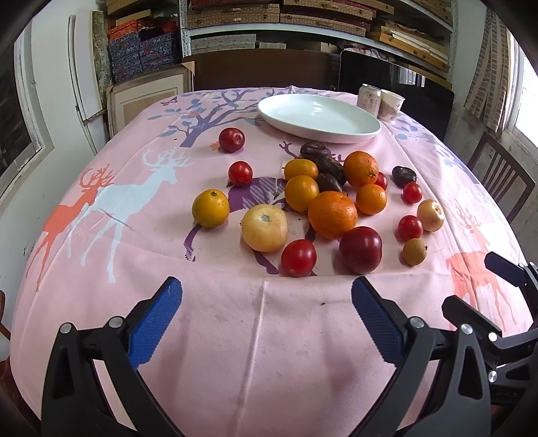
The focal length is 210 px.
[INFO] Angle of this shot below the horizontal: 48 deg
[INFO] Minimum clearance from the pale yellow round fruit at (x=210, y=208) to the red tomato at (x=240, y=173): 4.8 centimeters
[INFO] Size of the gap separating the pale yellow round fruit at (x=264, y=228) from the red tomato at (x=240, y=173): 6.4 centimeters
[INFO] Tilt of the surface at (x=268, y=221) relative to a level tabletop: 4 deg
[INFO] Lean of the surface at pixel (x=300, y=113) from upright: 85 deg
